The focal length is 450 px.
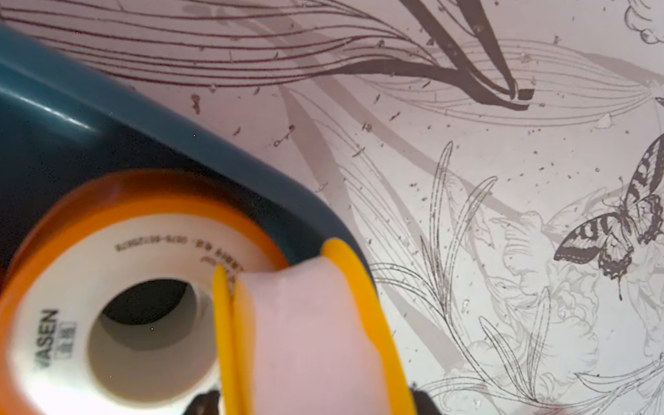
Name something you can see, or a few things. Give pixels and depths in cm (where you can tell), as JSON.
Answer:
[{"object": "yellow-flanged spool", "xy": [305, 396]}, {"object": "orange spool", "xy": [95, 256], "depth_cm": 9.6}]

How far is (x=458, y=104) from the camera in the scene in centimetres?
19.0

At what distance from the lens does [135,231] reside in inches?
3.88

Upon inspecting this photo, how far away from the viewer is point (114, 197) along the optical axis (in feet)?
0.324

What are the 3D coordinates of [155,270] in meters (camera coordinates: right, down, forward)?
(-0.041, 0.013, 0.104)

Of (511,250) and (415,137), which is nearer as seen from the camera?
(415,137)

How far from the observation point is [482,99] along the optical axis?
0.636 feet

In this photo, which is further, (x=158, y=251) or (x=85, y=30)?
(x=85, y=30)

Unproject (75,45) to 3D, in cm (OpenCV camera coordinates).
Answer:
(-7.7, -4.5, 12.7)

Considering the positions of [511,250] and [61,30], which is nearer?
[61,30]

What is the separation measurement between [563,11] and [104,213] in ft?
0.660

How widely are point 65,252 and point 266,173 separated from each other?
0.044 metres

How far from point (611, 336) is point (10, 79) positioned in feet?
1.026

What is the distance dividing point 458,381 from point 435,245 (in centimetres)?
7.2

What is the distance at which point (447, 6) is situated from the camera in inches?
6.89

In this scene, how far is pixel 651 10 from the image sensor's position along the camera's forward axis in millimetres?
221

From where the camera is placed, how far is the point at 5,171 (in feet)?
0.413

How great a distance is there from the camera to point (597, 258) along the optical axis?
254 millimetres
